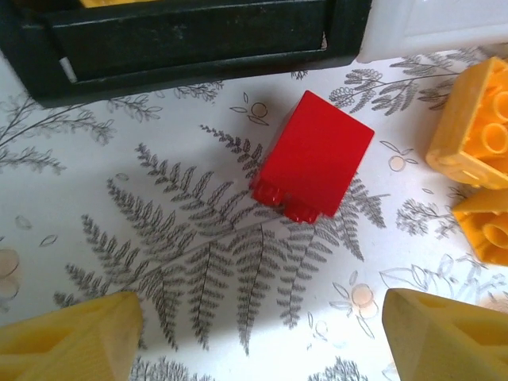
how much further does the gripper need to advance to be level with the black bin @ (190, 40)
(Unit: cm) Return JSON.
=> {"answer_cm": 4.5}
Please report the left/right offset of the black bin @ (190, 40) from the gripper. (Unit: cm) Return JSON. Use signs: + is right.
=> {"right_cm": -2.4}
How much up or down, in end-effector terms, separates the jaws' aim from the black bin @ (190, 40), in cm? Return JSON. Count down as positive.
=> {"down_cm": -7.2}
